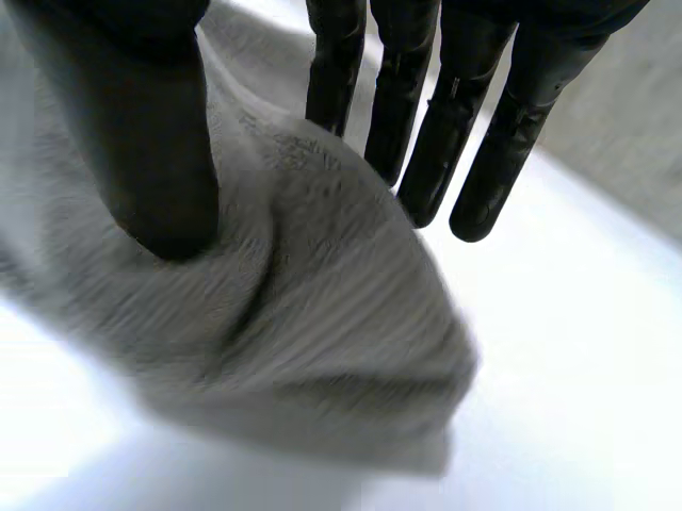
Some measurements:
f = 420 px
### What's the z-distance of pixel (602, 138) from the camera? [metres]
around 0.560 m

### In this picture, how far from the camera is pixel (639, 203)? [metres]
around 0.545 m

### Pixel (616, 101) — depth? [metres]
around 0.541 m

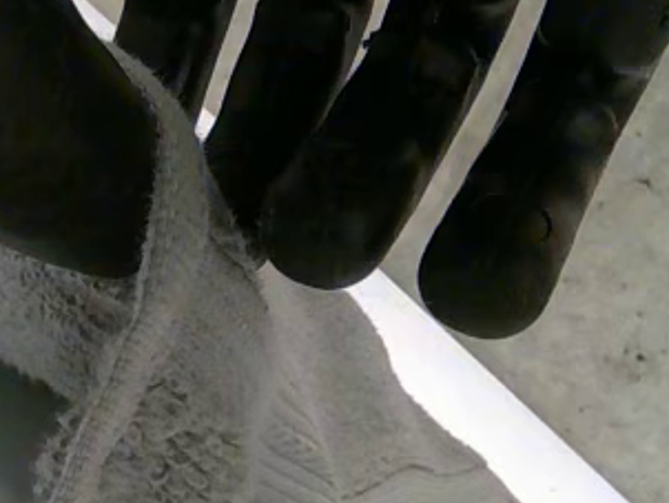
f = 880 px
### What's the z-distance of pixel (641, 107) from the camera? [metres]
around 0.631 m

### In this picture, how far from the camera is pixel (517, 470)? [metres]
around 0.543 m

### Pixel (663, 375) — depth? [metres]
around 0.612 m

